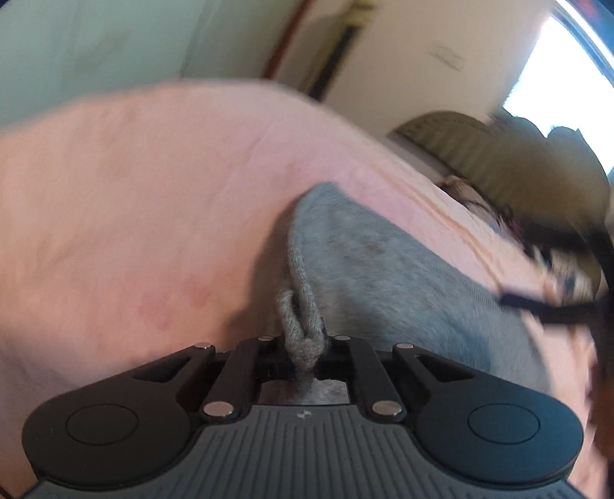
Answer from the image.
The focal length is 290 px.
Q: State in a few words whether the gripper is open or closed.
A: Closed, pinching fabric
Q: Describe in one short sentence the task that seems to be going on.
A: The gripper seems to be handling a piece of cloth on a fabric-covered surface.
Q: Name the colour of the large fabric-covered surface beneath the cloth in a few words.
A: Pale pink
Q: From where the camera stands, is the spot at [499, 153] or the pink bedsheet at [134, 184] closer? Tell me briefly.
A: Should be the pink bedsheet.
